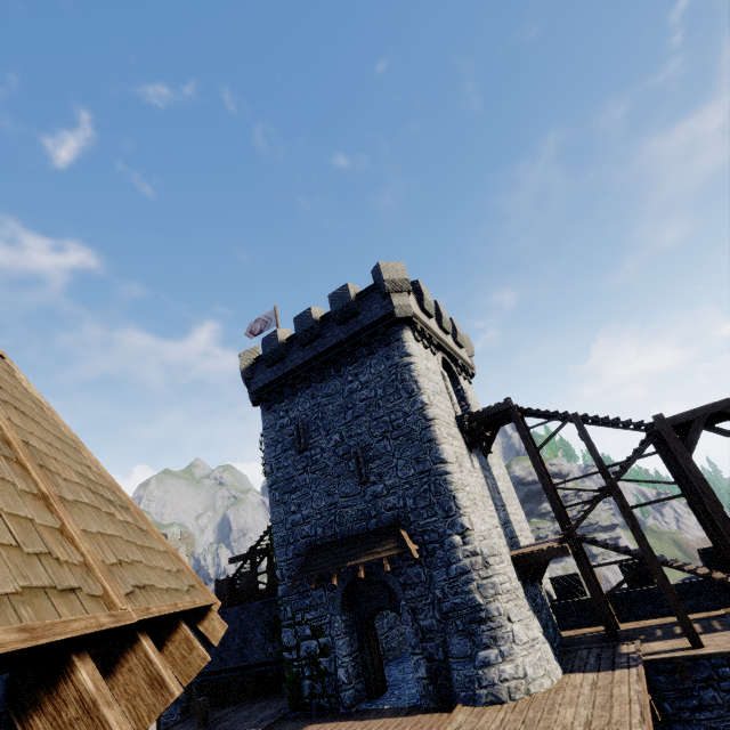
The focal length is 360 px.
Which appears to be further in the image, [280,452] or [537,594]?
[280,452]

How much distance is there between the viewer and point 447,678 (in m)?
12.0

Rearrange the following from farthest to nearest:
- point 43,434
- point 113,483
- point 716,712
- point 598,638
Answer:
1. point 598,638
2. point 716,712
3. point 113,483
4. point 43,434

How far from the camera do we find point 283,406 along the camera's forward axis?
20.0 metres

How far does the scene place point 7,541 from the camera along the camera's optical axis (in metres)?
1.86

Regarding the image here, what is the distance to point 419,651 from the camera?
1258 centimetres

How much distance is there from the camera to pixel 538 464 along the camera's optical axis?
16.3 meters

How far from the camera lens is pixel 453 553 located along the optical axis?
13.0m

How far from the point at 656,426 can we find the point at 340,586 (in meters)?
13.7

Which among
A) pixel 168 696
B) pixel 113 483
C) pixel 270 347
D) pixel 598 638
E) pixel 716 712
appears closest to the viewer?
pixel 168 696

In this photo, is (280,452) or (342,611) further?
(280,452)

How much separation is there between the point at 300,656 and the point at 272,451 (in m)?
8.96

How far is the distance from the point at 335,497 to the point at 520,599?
800 centimetres

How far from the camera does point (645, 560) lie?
13555 millimetres

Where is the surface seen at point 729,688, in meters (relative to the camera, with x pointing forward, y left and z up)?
(10.37, -10.35, -9.18)

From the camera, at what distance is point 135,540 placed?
4.01 metres

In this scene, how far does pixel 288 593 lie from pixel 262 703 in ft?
17.6

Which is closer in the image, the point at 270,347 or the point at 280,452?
the point at 280,452

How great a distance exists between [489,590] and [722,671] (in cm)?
658

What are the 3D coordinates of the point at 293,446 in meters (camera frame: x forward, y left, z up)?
(18.75, 3.66, -4.19)

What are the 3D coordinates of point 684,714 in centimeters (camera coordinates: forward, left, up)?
(1052, -922, -1007)

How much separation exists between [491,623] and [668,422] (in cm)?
914

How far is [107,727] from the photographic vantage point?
1.78 metres
